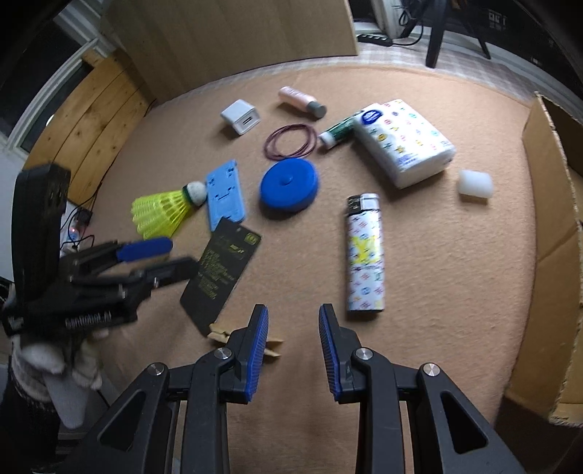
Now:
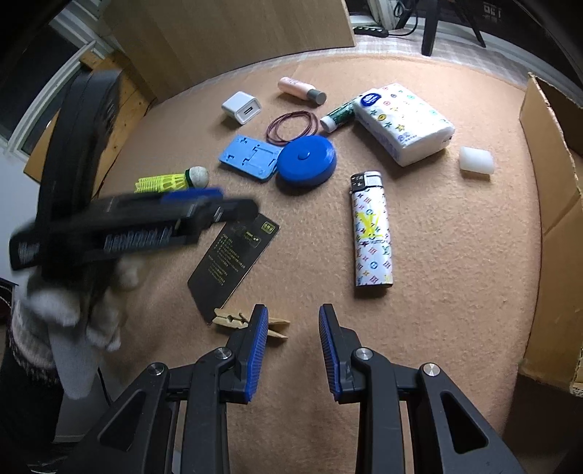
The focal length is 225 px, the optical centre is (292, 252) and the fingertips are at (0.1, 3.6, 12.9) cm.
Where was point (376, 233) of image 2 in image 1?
[369, 259]
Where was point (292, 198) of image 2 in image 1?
[288, 217]
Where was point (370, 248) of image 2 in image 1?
[363, 274]
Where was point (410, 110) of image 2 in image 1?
[411, 130]
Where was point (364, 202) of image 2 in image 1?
[360, 226]
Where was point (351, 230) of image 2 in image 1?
[344, 254]
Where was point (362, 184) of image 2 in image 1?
[358, 207]
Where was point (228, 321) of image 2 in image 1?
[223, 337]
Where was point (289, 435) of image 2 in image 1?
[280, 445]
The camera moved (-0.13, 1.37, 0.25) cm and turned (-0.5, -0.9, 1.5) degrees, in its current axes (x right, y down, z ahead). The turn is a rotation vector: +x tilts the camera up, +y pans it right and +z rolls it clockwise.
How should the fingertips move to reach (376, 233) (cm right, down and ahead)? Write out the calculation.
Match in image 1: (369, 259)
Lens distortion: small
Without the rotation = (369, 259) rotated by (0.5, 0.9, -1.5) degrees = (373, 255)
Parallax in y = 255 - 233 = 22 px
Pixels from centre = 255 - 252 = 3 px
Depth = (focal length * move down - pixels from centre * move ahead) / parallax = (225 * 1.37 - 3 * 0.25) / 22 = (308.25 - 0.75) / 22 = 307.5 / 22 = 14.0 cm
Right of the camera ~ 5.5 cm
Down from the camera ~ -1.2 cm
Offset = (right, down, depth) - fingertips = (5.5, -1.2, 14.0) - (0.1, 3.6, 12.9) = (5.4, -4.8, 1.1) cm
If I closed now, would that point be between the fingertips? no
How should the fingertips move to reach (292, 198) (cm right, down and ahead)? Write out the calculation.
Match in image 1: (288, 217)
Lens distortion: small
Without the rotation = (288, 217) rotated by (0.5, 0.9, -1.5) degrees = (291, 215)
Parallax in y = 215 - 198 = 17 px
Pixels from centre = 215 - 252 = -37 px
Depth = (focal length * move down - pixels from centre * move ahead) / parallax = (225 * 1.37 - (-37) * 0.25) / 17 = (308.25 - (-9.25)) / 17 = 317.5 / 17 = 18.7 cm
Right of the camera = (x - centre x) * depth / focal length = (292 - 292) * 18.7 / 225 = 0.0 cm
Down from the camera = (y - centre y) * depth / focal length = (198 - 252) * 18.7 / 225 = -4.5 cm
Offset = (right, down, depth) - fingertips = (0.0, -4.5, 18.7) - (0.1, 3.6, 12.9) = (-0.1, -8.1, 5.8) cm
If I closed now, would that point be between the fingertips? no
